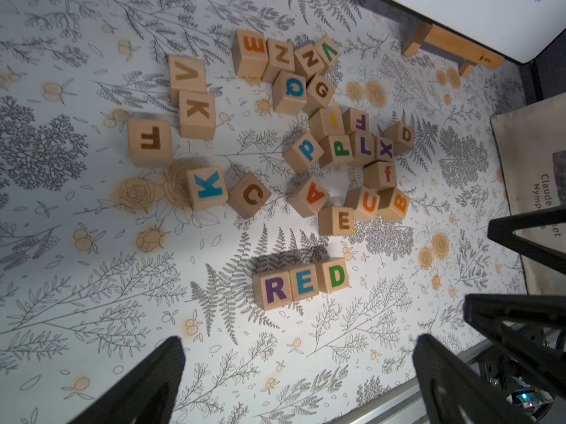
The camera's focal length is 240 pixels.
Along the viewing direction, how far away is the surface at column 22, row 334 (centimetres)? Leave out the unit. 18.1
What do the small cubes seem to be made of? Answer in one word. Wood
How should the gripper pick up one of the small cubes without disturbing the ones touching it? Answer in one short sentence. Grip it gently by two opposite sides that are free of neighbours, then lift it straight up.
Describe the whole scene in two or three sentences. Many small cubes with coloured letters lie on a pale surface printed with plants and flowers, and three of them are lined up to spell RED. Dark gripper parts show at the bottom and right edges. A white object sits near the top right corner, and a beige item with printed text lies along the right side.
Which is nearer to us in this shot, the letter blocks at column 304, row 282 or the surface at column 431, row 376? surface at column 431, row 376
